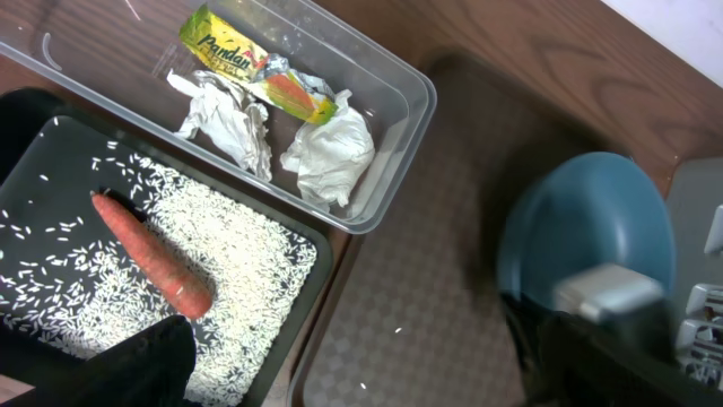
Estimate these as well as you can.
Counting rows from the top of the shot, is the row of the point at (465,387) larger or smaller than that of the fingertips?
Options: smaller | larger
larger

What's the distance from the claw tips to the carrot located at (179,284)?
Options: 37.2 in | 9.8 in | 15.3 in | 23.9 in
9.8 in

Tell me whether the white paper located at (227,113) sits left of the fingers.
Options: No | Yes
Yes

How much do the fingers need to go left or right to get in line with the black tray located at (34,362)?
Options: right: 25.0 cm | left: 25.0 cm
left: 25.0 cm

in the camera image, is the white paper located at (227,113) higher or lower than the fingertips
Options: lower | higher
higher

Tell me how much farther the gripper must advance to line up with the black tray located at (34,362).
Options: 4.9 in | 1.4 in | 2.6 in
4.9 in

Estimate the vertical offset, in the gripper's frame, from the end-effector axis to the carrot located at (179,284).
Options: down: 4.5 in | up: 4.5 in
down: 4.5 in

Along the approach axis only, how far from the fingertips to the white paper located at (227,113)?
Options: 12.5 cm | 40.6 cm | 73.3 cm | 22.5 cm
22.5 cm

